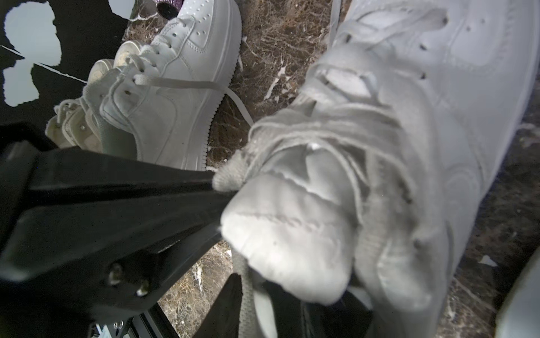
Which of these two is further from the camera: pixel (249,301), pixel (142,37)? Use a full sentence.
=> Of the pair pixel (249,301) and pixel (142,37), the one farther out is pixel (142,37).
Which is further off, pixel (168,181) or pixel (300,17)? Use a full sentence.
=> Given pixel (168,181) and pixel (300,17), the farther one from the lens is pixel (300,17).
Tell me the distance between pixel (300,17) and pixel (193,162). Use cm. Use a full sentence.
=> The distance separating pixel (300,17) and pixel (193,162) is roughly 19.7 cm.
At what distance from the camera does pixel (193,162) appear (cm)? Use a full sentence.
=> Pixel (193,162) has a depth from the camera of 23.2 cm.
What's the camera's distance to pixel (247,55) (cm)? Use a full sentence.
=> Pixel (247,55) lies at roughly 24.1 cm from the camera.
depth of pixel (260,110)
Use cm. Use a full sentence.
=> From where the picture was taken, pixel (260,110) is about 22.1 cm away.
